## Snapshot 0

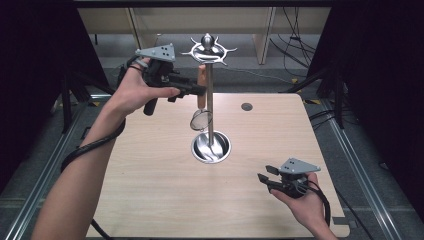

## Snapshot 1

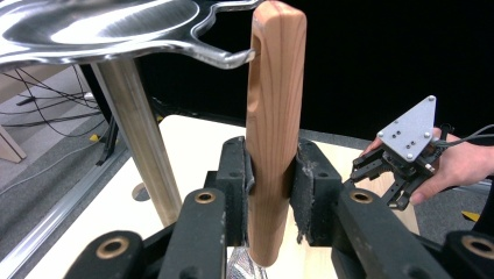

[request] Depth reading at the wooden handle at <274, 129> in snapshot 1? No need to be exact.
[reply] 86 millimetres.
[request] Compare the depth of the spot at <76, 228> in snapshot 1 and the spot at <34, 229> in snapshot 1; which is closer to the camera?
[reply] The spot at <76, 228> in snapshot 1.
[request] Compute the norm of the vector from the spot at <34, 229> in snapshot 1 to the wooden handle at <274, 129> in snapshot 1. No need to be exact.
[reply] 1325 millimetres.
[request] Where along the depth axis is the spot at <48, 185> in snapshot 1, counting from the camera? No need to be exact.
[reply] 1221 millimetres.
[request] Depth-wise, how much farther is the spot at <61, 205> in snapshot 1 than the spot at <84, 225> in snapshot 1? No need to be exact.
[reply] 656 millimetres.
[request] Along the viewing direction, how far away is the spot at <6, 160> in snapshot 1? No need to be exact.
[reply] 1332 millimetres.
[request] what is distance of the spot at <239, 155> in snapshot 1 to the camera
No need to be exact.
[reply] 93 millimetres.
